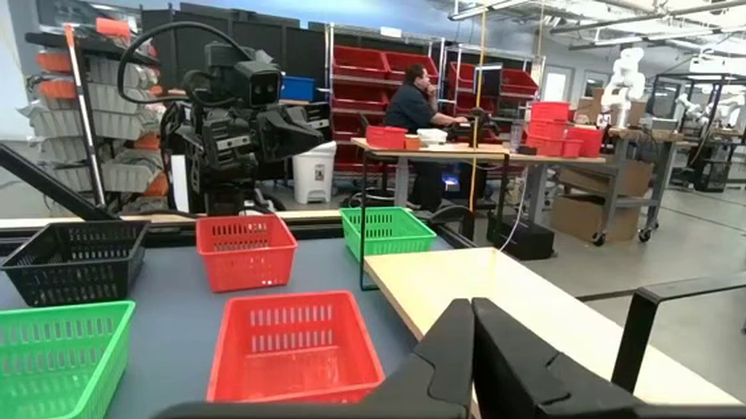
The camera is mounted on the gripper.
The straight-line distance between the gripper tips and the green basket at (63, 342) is 16 inches.
